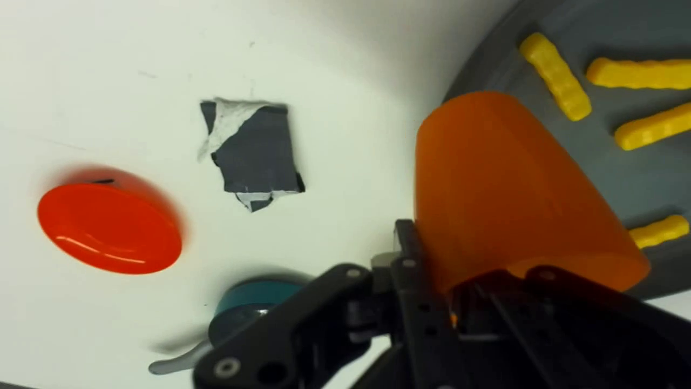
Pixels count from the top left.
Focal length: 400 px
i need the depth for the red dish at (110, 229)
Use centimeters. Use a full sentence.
Looking through the camera, the red dish at (110, 229) is about 28.6 centimeters away.
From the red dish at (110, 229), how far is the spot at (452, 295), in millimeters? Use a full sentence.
The spot at (452, 295) lies at a distance from the red dish at (110, 229) of about 257 millimeters.
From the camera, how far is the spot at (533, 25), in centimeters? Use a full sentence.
In camera coordinates, the spot at (533, 25) has a depth of 19.0 centimeters.
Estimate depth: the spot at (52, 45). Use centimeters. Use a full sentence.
The camera sees the spot at (52, 45) at a depth of 20.4 centimeters.
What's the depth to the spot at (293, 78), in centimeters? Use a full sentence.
In this image, the depth of the spot at (293, 78) is roughly 21.5 centimeters.
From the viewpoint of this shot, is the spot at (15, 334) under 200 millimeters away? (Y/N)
N
